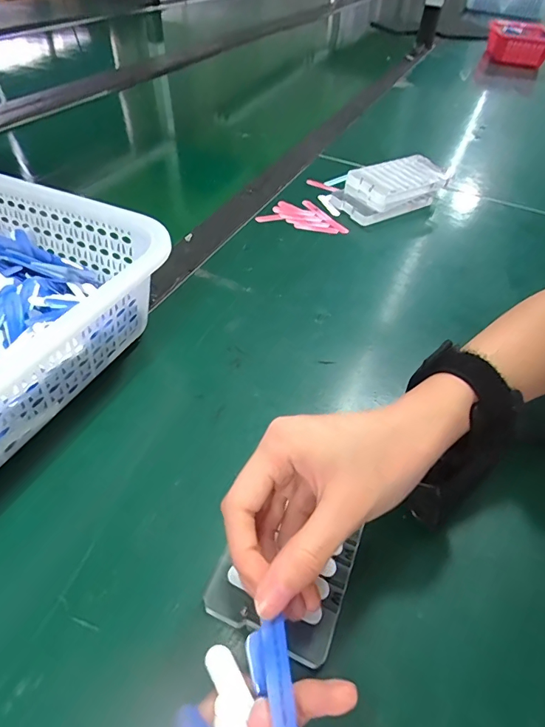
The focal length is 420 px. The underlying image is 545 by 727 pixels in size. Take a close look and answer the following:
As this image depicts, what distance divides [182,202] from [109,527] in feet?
6.162

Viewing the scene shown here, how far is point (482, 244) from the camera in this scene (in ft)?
1.599

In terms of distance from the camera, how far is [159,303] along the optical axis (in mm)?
388

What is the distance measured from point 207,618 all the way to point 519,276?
17.13 inches

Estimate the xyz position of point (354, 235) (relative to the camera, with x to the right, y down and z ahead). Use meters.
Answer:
(0.095, -0.147, 0.482)

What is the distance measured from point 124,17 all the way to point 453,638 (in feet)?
6.273

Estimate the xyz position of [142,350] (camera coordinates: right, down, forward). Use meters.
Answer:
(-0.106, -0.011, 0.340)

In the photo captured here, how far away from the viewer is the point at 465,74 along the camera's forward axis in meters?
0.939

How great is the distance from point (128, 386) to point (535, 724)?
301 millimetres

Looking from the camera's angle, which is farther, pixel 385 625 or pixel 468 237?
pixel 468 237

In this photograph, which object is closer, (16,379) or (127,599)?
(127,599)

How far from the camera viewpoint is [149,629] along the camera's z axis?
0.694 feet

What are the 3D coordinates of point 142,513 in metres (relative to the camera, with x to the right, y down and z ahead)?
(-0.078, 0.090, 0.251)

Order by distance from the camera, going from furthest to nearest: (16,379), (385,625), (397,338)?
(397,338) → (16,379) → (385,625)

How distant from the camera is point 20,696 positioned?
0.192 m

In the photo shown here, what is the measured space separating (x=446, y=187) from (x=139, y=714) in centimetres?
57.5

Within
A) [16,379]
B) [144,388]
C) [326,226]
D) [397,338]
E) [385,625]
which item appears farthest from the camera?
[326,226]

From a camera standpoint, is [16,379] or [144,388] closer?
[16,379]

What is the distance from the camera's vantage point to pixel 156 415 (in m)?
0.298

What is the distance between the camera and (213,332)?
0.363 m

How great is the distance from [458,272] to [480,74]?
86.4cm

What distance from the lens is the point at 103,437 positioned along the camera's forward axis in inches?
11.08

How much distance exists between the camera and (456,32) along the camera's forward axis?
1.116 meters
